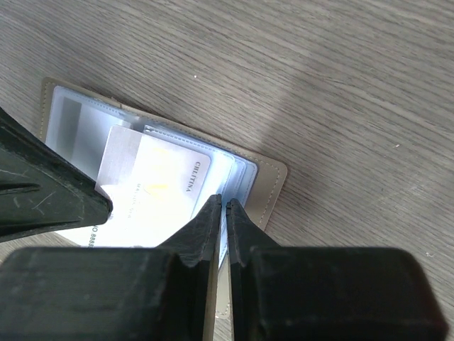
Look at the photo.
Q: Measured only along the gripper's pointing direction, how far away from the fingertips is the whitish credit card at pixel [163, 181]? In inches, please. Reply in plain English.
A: Around 0.5 inches forward.
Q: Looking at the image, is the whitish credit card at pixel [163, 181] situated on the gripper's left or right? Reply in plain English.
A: That's left.
